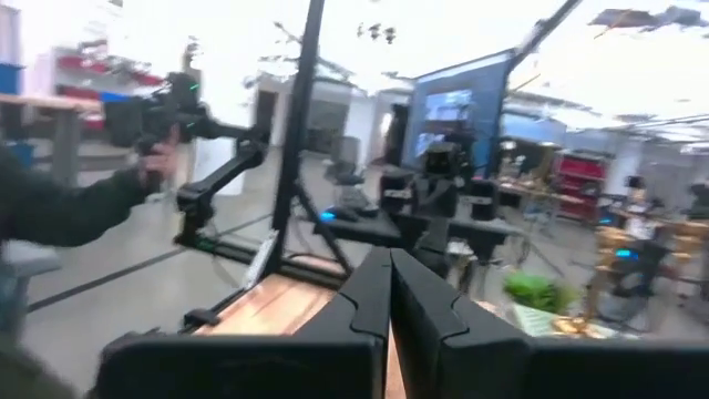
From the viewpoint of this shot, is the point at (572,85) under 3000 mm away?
No
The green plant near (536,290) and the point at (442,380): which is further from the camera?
The green plant near (536,290), by depth.
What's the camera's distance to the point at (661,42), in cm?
Maybe 415 cm.
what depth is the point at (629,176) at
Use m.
Its depth is about 4.52 m.
